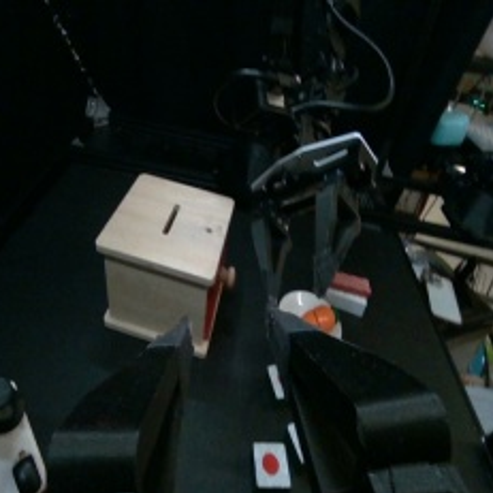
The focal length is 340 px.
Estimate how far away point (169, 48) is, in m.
0.778
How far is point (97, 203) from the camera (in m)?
0.628
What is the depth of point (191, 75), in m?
0.802
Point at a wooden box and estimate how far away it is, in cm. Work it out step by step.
Pixel: (163, 248)
Edges: (97, 246), (219, 276)
Size in the image = sqrt((219 - 97)**2 + (276 - 246)**2) = 126 px
Actual size ~ 14.6 cm
Depth = focal length * actual size / size in the image = 340 * 14.6 / 126 = 39.4 cm
